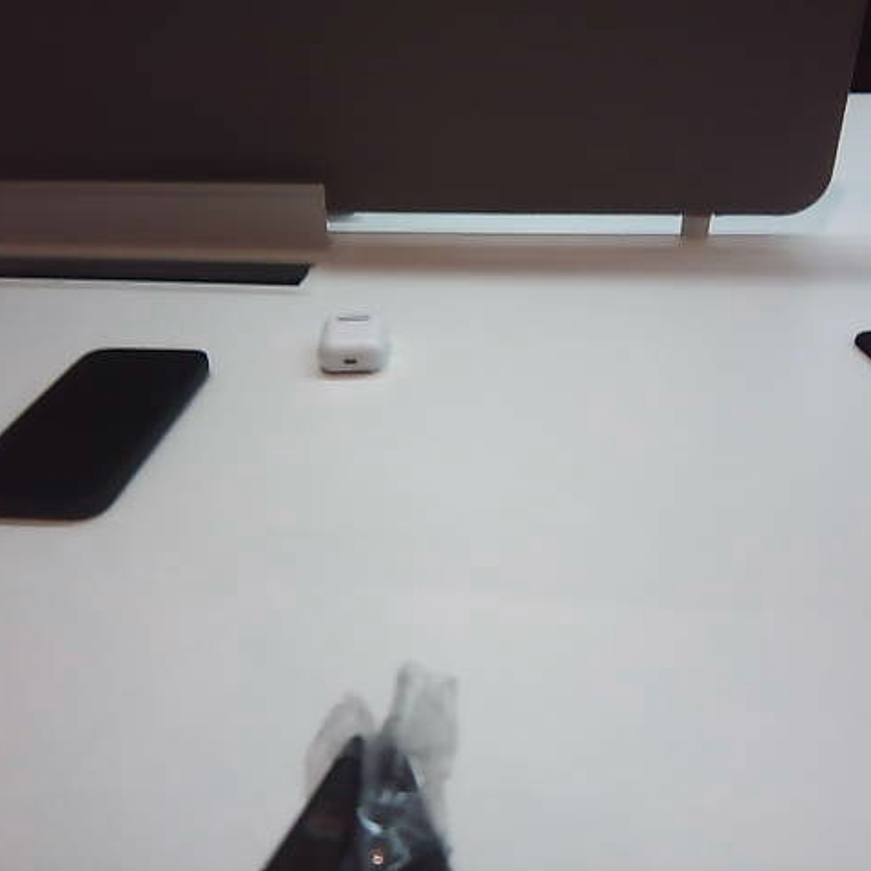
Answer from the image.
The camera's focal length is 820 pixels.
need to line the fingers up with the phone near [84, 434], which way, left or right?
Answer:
left
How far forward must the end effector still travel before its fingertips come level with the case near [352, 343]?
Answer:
400 mm
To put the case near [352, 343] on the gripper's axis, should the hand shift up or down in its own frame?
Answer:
down
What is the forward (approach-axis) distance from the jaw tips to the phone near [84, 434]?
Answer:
310 mm
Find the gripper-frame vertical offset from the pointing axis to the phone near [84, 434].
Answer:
down 150 mm
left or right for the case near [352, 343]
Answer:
left
